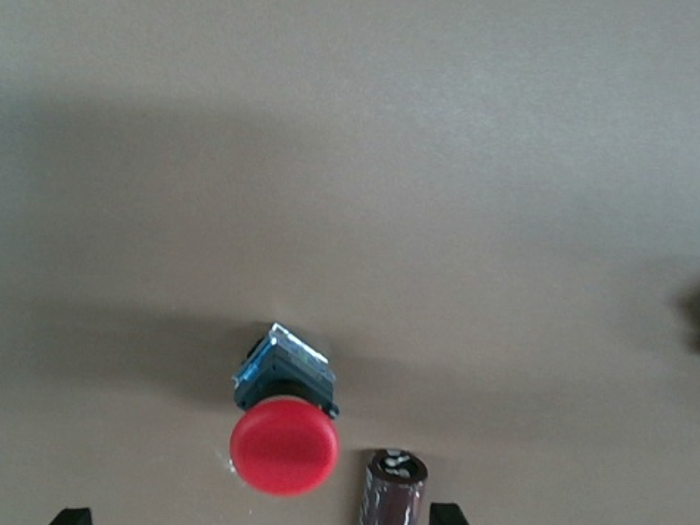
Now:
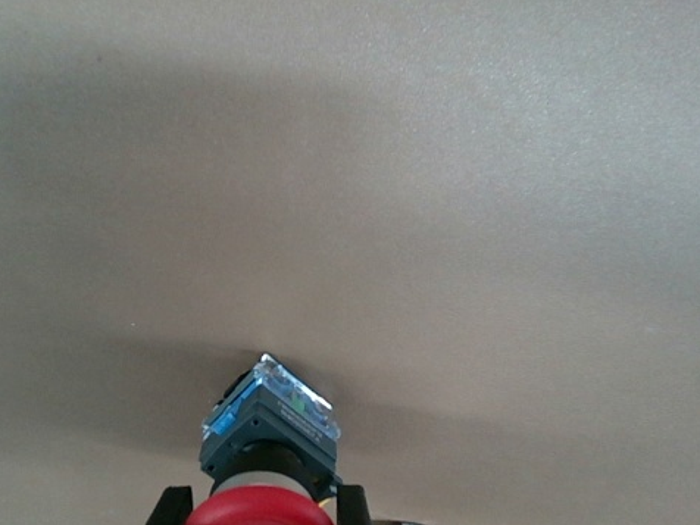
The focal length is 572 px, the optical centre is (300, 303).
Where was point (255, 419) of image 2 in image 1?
[273, 366]
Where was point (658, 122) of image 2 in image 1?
[543, 137]
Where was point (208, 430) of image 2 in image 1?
[238, 380]
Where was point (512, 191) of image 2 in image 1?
[445, 193]
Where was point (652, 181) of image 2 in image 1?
[544, 179]
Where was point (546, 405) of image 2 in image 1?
[486, 348]
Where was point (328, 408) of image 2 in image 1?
[325, 362]
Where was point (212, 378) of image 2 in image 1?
[236, 346]
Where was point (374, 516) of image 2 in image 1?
[363, 446]
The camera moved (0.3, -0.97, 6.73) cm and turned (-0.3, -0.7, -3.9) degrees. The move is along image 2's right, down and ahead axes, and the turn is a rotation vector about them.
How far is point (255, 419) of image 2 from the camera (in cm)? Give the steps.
In image 1: (273, 366)
Lens distortion: small
With the camera's turn undone = (273, 366) rotated by (0.3, 0.7, 3.9) degrees = (276, 361)
Shift in y = 361 − 419 = -58 px
Pixels from centre = 361 − 303 = 58 px
Depth = (focal length × move down − pixels from centre × move ahead) ÷ shift = (572 × (-0.97) − 58 × 6.73) ÷ (-58) = (-554.84 − 390.34) ÷ (-58) = -945.18 ÷ (-58) = 16.3 cm
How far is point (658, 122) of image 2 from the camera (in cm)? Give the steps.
In image 1: (543, 137)
Lens distortion: small
With the camera's turn undone = (543, 137) rotated by (0.3, 0.7, 3.9) degrees = (563, 150)
Shift in x = 563 − 658 = -95 px
Pixels from centre = 563 − 300 = 263 px
Depth = (focal length × move right − pixels from centre × move ahead) ÷ shift = (572 × 0.3 − 263 × 6.73) ÷ (-95) = (171.6 − 1769.99) ÷ (-95) = -1598.39 ÷ (-95) = 16.8 cm
